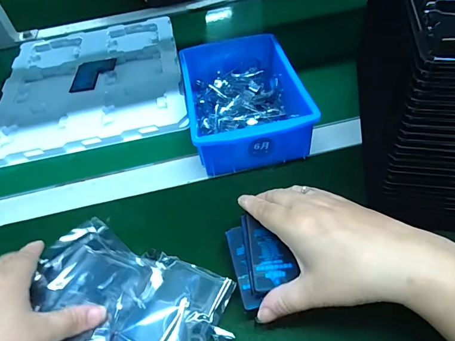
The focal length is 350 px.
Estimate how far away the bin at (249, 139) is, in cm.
43.7
